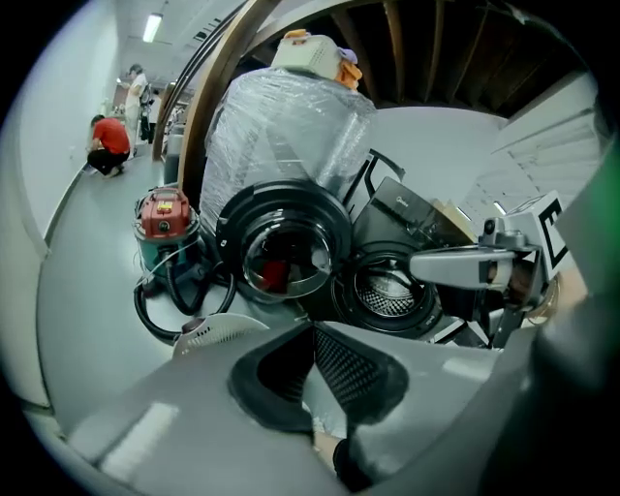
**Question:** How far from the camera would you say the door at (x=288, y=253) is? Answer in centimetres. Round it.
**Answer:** 45 centimetres

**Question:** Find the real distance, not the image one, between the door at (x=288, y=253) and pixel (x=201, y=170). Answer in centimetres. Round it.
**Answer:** 91 centimetres

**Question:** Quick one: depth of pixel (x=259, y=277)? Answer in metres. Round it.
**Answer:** 0.44 metres

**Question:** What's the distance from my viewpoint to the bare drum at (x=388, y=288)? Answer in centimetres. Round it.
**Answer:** 95 centimetres

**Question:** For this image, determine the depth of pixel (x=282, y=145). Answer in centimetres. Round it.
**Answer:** 42 centimetres

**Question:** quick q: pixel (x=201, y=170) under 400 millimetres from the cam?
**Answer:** no

